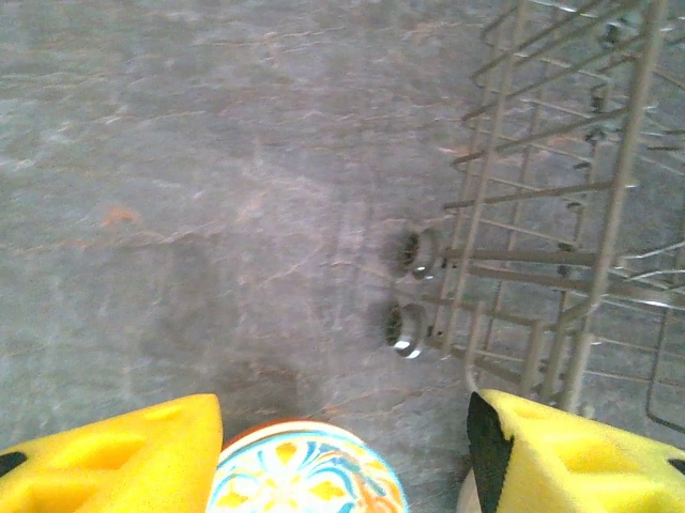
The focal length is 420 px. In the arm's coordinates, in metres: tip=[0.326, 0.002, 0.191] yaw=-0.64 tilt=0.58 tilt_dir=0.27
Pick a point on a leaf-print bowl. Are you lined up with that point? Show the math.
Leaf-print bowl: pixel (295, 470)
Spot straight below the gripper: (238, 313)
Gap right in the picture ≈ 0.028 m
Gap up in the picture ≈ -0.093 m
Picture right, in the arm's axes = (cos(yaw), sin(yaw)) = (cos(-0.64), sin(-0.64)) = (0.802, -0.597)
Picture up, in the arm's axes = (-sin(yaw), cos(yaw)) = (0.597, 0.802)
Move = gap right · picture right + gap up · picture up = 0.028 · (0.802, -0.597) + (-0.093) · (0.597, 0.802) = (-0.033, -0.091) m
New position = tip + move = (0.326, 0.002) + (-0.033, -0.091) = (0.293, -0.089) m
Distance to move = √((-0.033)² + (-0.091)²) = 0.097 m
Lined up (within 0.02 m)? 0.097 ≥ 0.02, so no
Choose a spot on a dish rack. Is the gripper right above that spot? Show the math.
Dish rack: pixel (583, 118)
Spot straight below the gripper: (238, 313)
Gap right in the picture ≈ 0.285 m
Gap up in the picture ≈ 0.147 m
Picture right, in the arm's axes = (cos(yaw), sin(yaw)) = (cos(-0.64), sin(-0.64)) = (0.802, -0.597)
Picture up, in the arm's axes = (-sin(yaw), cos(yaw)) = (0.597, 0.802)
Move = gap right · picture right + gap up · picture up = 0.285 · (0.802, -0.597) + 0.147 · (0.597, 0.802) = (0.316, -0.052) m
New position = tip + move = (0.326, 0.002) + (0.316, -0.052) = (0.642, -0.050) m
Distance to move = √(0.316² + (-0.052)²) = 0.320 m
Lined up (within 0.02 m)? 0.320 ≥ 0.02, so no
